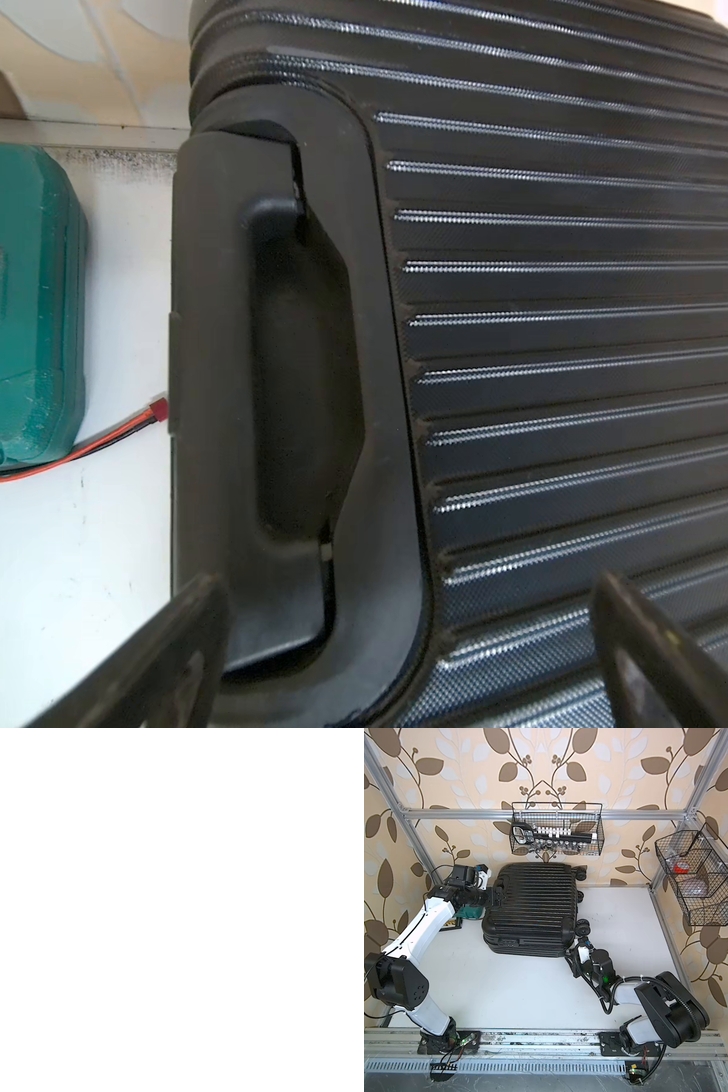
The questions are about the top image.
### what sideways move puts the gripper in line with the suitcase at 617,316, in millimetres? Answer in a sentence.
Centering the tool tip on the suitcase at 617,316 calls for a sideways translation of 89 mm to the right.

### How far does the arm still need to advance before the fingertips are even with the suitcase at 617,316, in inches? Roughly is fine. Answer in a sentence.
The along-axis distance from the fingertips to the suitcase at 617,316 works out to 4 in.

